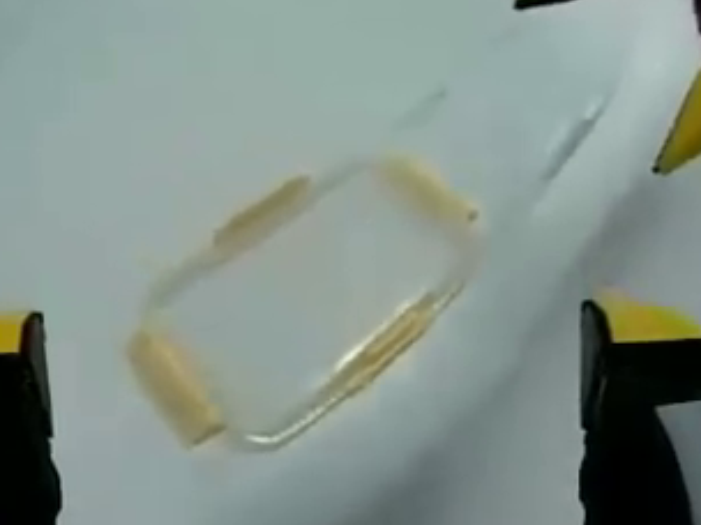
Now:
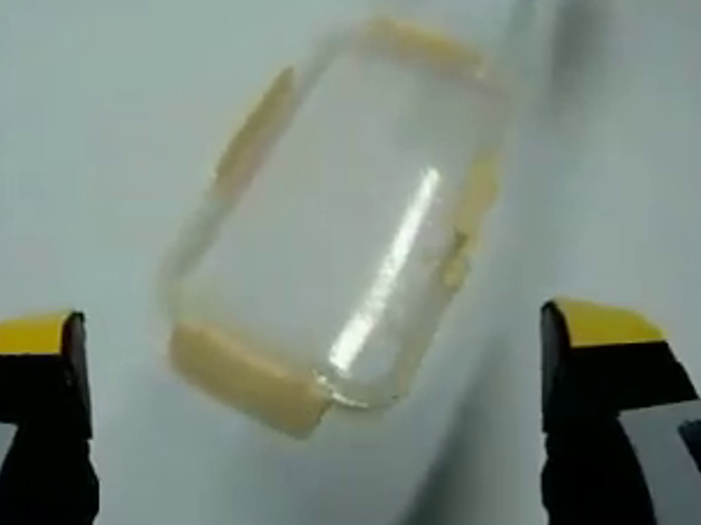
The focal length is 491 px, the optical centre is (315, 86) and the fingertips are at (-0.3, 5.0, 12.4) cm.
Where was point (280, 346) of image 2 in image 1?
[203, 375]
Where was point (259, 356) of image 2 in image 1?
[186, 374]
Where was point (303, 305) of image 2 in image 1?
[237, 358]
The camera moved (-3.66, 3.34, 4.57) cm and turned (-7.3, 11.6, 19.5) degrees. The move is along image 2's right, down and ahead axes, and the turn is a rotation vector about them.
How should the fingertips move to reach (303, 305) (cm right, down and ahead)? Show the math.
In image 1: (237, 358)
Lens distortion: large, but it mostly cancels out here
With the camera's turn undone = (237, 358) rotated by (7.3, -11.6, -19.5) degrees = (225, 316)
Parallax in x = 225 - 303 = -78 px
Pixels from centre = 225 - 315 = -90 px
Depth = (focal length * move right - pixels from centre * move ahead) / parallax = (491 * (-3.66) - (-90) * 4.57) / (-78) = (-1797.06 - (-411.3)) / (-78) = -1385.76 / (-78) = 17.8 cm
Right of the camera ~ -0.5 cm
Down from the camera ~ 8.5 cm
Offset = (right, down, depth) - fingertips = (-0.5, 8.5, 17.8) - (-0.3, 5.0, 12.4) = (-0.2, 3.5, 5.4) cm
If I closed now, would that point be between the fingertips? no
